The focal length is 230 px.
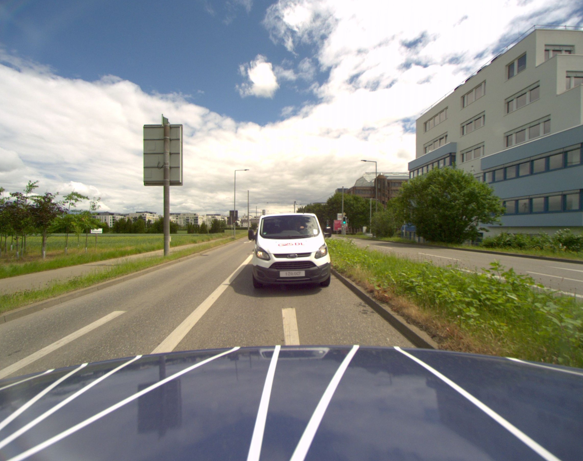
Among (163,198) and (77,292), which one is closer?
(77,292)

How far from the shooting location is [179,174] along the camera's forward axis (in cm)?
1261

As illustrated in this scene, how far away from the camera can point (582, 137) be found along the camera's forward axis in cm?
1961

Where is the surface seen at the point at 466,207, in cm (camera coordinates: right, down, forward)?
(1216, -158, 1692)

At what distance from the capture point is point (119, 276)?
733 cm

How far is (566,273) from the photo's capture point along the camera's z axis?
8314 mm

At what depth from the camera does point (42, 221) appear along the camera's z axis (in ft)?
49.7

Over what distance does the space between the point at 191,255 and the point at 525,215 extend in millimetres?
30384

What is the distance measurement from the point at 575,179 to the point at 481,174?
1010cm

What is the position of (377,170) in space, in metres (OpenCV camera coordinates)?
(10.53, -7.49, 29.50)

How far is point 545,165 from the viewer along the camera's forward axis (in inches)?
874

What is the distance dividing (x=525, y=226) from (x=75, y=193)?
4245 cm

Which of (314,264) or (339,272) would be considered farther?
(339,272)

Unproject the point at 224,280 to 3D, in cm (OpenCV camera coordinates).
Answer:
(-221, 163, 744)

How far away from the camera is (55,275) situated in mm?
10831

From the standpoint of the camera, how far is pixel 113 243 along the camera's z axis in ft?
92.0

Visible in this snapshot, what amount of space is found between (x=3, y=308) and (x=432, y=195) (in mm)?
21260

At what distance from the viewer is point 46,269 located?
11525mm

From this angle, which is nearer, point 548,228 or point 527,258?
point 527,258

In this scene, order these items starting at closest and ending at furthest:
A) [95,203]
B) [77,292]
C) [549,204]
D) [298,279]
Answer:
[298,279]
[77,292]
[95,203]
[549,204]

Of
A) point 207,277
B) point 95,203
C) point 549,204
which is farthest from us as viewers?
point 549,204

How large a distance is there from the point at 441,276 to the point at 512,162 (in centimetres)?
2938

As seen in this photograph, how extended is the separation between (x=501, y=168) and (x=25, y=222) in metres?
46.0
